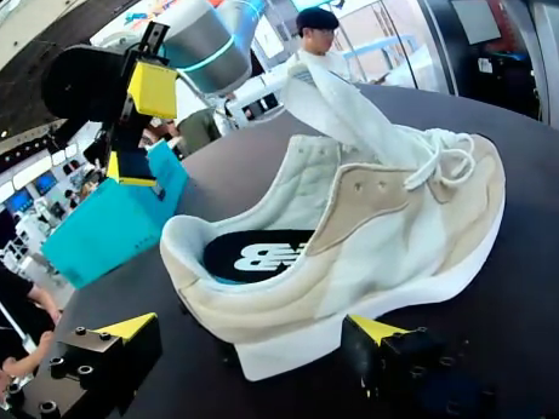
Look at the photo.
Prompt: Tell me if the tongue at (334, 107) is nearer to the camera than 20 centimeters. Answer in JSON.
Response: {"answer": true}

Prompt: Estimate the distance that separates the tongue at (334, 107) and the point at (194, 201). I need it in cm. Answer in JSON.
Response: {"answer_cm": 46.2}

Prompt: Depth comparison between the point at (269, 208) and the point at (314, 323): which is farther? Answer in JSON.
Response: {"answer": "point at (269, 208)"}

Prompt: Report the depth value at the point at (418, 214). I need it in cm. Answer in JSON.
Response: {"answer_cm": 13.3}

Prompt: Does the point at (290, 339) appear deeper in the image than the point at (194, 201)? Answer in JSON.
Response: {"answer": false}

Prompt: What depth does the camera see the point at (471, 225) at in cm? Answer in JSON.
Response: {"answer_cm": 13.5}

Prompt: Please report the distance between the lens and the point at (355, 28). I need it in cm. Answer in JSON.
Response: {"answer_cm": 313.1}

